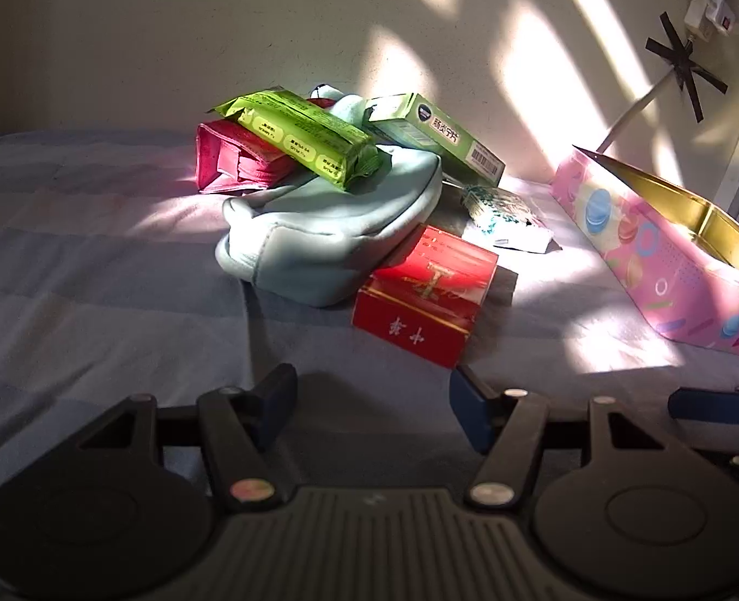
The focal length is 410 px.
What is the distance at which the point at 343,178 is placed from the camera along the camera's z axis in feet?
0.893

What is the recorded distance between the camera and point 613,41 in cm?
37.9

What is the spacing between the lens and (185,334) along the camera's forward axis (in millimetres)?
174

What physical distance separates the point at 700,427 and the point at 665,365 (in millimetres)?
55

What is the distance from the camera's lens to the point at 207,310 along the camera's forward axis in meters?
0.190

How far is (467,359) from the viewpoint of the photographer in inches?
7.84

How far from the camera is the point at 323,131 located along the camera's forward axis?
0.922 feet

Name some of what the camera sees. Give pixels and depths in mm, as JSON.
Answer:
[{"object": "light blue pouch", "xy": [326, 233], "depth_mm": 184}, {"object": "green box", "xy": [436, 135], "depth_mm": 309}, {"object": "small patterned packet", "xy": [507, 216], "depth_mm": 290}, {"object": "red box", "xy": [425, 293], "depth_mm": 196}, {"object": "open pink biscuit tin", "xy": [670, 250], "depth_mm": 241}, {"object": "green packet", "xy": [304, 138], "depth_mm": 267}]

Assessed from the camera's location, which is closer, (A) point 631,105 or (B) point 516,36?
(B) point 516,36

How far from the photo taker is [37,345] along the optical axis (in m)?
0.143

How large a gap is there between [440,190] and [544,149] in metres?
0.276

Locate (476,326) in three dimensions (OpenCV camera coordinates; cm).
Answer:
(5.9, 1.5, 22.0)

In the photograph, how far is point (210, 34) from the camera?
336mm

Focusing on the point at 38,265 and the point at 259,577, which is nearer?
the point at 259,577

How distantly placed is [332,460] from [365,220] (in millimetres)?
118

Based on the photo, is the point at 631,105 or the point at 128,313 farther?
the point at 631,105

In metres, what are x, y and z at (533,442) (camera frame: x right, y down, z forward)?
(0.034, 0.030, 0.076)

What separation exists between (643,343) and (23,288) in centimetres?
39.3
